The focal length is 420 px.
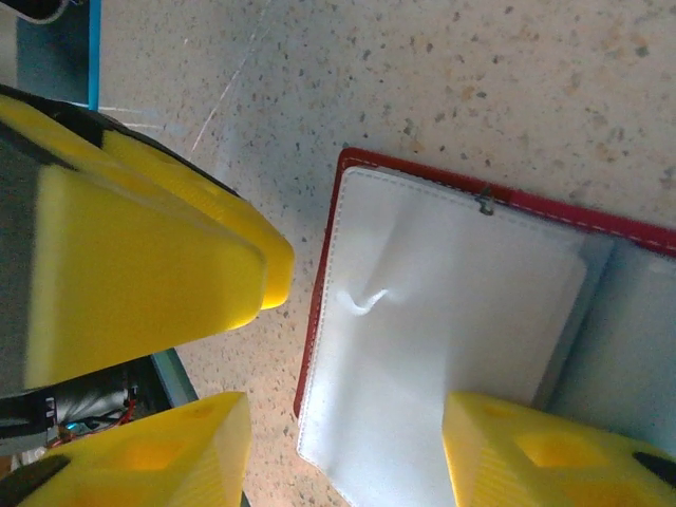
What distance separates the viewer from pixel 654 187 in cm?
7.4

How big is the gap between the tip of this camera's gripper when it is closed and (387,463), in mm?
40

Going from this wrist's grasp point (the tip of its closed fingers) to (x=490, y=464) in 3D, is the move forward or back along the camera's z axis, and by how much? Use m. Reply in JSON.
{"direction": "back", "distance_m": 0.027}

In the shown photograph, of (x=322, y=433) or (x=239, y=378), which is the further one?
(x=239, y=378)

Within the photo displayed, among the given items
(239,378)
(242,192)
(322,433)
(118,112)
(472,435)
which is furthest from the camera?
(118,112)

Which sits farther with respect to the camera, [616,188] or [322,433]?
[322,433]

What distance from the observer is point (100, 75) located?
1.320ft

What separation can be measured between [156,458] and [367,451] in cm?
7.3

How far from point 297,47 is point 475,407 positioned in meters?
0.137

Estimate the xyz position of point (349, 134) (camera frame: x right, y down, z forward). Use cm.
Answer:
(0.3, -4.0, 13.5)

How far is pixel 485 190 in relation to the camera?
10.0cm

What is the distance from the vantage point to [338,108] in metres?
0.138

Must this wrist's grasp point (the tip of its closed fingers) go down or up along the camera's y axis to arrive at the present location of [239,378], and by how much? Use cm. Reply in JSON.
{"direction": "down", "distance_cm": 2.9}

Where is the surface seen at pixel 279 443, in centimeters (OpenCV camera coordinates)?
(-2.8, 8.5, 18.9)

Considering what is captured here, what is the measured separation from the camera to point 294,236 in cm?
16.5

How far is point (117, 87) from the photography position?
1.169 ft

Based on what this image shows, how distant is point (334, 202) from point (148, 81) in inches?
8.94

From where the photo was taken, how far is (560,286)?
8.7 cm

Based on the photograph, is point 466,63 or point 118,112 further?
point 118,112

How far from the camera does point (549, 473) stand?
0.058 m

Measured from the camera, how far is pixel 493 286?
96mm

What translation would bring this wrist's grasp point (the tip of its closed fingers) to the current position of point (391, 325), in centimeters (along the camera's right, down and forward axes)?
(1.3, -1.5, 2.4)

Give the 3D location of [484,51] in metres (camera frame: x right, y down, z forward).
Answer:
(0.034, -0.049, 0.097)

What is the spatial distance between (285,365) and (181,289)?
4.41 inches

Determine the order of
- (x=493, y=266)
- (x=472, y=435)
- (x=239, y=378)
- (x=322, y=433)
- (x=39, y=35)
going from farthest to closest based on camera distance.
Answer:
(x=39, y=35), (x=239, y=378), (x=322, y=433), (x=493, y=266), (x=472, y=435)
